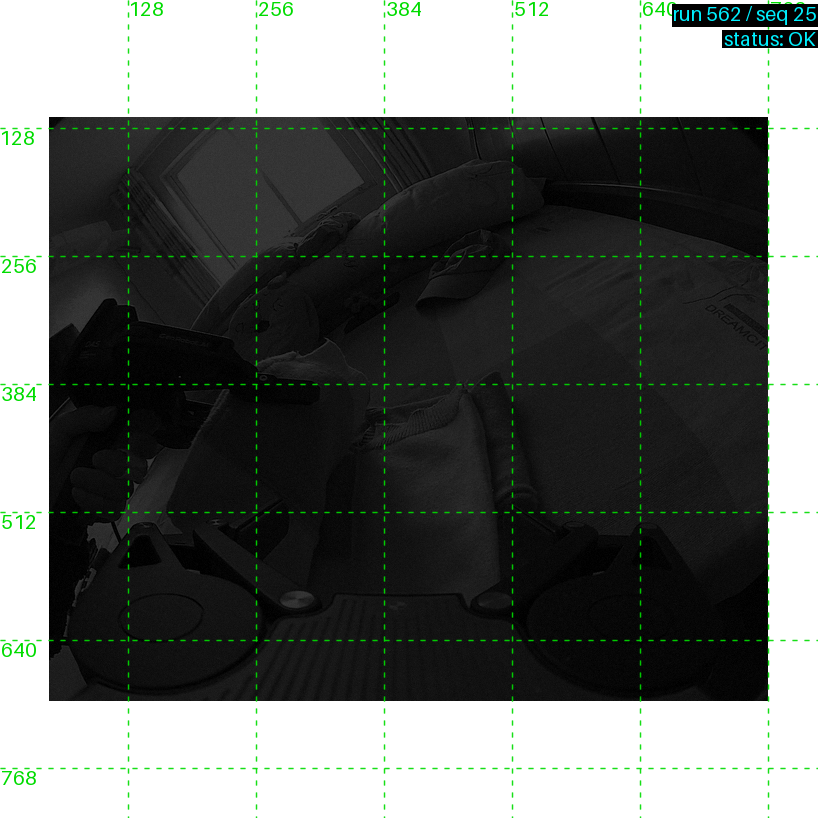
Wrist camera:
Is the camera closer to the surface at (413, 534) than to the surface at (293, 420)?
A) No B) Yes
A
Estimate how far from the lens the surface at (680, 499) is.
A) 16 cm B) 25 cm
A
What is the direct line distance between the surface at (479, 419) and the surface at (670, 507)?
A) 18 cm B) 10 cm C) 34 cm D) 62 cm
A
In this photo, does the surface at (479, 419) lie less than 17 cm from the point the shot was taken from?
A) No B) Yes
A
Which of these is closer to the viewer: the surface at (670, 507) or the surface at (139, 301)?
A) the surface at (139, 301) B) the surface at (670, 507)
B
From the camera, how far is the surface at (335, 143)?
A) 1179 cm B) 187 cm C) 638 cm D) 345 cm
B
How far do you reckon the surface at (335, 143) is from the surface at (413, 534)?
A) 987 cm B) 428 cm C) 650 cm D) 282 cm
D
